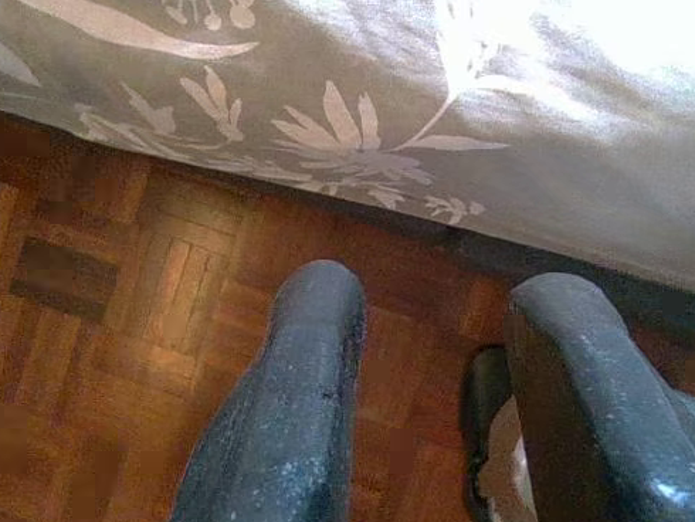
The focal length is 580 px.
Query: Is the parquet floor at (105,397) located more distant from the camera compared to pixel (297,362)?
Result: yes
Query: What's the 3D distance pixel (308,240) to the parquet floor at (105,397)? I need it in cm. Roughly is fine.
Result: Approximately 31 centimetres.
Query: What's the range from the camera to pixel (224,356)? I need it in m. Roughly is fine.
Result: Roughly 0.70 metres from the viewpoint.
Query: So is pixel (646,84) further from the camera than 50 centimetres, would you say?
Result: no
